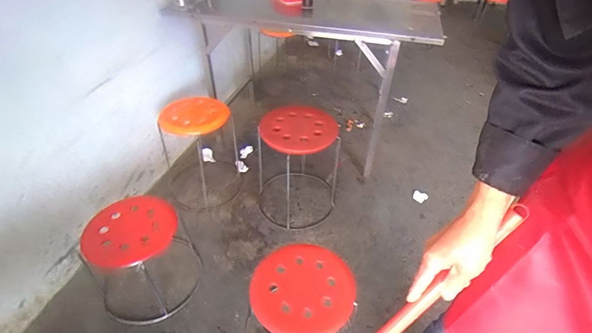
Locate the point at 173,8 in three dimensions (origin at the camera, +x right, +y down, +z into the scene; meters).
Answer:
(-0.498, -0.644, 1.335)

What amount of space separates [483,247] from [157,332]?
100.4 centimetres

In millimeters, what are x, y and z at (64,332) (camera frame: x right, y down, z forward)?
(-696, 498, 985)

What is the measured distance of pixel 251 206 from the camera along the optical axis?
1455mm

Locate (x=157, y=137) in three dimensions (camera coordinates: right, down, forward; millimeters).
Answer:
(-643, -134, 1524)

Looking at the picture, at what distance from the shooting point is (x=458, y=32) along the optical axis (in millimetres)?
2373

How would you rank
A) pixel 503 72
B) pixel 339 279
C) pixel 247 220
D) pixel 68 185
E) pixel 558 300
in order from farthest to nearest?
pixel 247 220, pixel 68 185, pixel 339 279, pixel 558 300, pixel 503 72

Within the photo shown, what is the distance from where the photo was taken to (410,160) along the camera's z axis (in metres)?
1.669

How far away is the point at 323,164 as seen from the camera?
162.0 cm

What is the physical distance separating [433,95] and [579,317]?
1.933 metres

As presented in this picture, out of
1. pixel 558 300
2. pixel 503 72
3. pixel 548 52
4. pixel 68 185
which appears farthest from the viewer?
pixel 68 185

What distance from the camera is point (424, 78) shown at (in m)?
2.250

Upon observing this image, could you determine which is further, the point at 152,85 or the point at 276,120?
the point at 152,85

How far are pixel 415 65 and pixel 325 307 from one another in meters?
1.941

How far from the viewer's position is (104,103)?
118.6 cm

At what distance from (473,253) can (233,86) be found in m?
1.788

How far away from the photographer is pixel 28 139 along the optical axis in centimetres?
99.9

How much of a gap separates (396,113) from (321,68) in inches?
27.50

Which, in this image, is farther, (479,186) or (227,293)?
(227,293)

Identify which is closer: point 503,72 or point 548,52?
point 548,52

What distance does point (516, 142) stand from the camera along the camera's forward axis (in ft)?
1.304

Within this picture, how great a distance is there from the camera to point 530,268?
48.4cm

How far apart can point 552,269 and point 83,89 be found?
124.9cm
